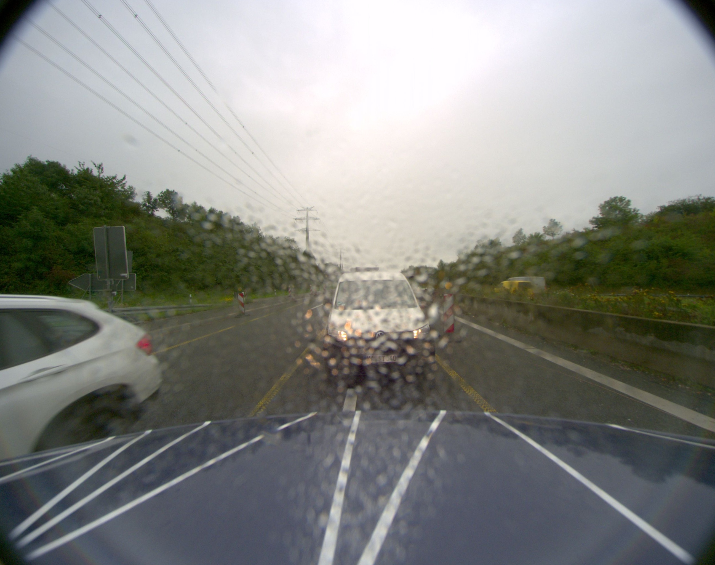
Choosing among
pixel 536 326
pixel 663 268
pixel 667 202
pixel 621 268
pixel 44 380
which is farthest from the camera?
pixel 667 202

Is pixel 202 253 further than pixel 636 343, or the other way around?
pixel 202 253

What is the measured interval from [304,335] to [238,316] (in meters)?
6.15

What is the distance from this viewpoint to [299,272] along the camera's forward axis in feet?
200

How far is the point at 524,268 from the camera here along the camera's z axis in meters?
53.9

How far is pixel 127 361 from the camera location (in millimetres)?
2389

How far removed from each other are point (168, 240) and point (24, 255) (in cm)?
1036

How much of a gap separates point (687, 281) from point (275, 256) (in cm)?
6797

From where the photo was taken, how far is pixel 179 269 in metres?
29.3

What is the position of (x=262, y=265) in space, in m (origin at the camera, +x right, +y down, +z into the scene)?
(-17.41, -3.62, 45.32)

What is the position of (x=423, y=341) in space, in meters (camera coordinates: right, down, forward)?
(1.00, 0.87, 3.91)

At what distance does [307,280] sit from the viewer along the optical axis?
62.9 meters

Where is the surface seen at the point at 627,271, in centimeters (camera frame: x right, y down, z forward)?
(4123, -205, 3848)

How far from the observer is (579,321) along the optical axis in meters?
5.45

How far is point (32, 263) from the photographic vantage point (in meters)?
20.2

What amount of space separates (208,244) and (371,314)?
42.8 m

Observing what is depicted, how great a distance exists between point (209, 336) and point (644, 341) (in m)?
10.6

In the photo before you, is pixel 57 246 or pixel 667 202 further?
pixel 667 202

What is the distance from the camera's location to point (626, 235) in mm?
45994

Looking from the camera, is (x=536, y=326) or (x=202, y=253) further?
(x=202, y=253)

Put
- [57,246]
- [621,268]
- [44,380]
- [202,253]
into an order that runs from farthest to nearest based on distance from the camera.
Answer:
[621,268] > [202,253] > [57,246] > [44,380]

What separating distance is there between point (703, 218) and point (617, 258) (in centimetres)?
1929

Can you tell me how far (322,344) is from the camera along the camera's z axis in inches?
154
